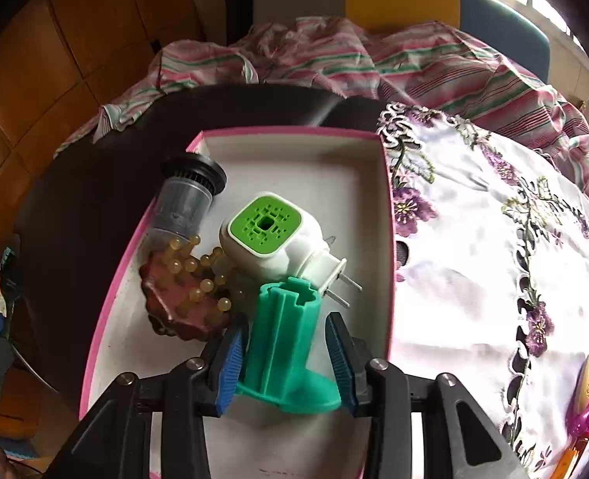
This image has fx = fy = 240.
1. Give an estimate of the distance between the surface at [223, 435] and the surface at [328, 428].
A. 66 mm B. 41 mm
A
2. i need the depth for the surface at [328, 428]
A. 51 mm B. 108 mm C. 227 mm
B
3. What is the depth value of the surface at [334, 164]?
A. 120 mm B. 66 mm C. 396 mm D. 218 mm
D
4. The surface at [358, 159] nearer to the lens than the surface at [262, 447]?
A. No B. Yes
A
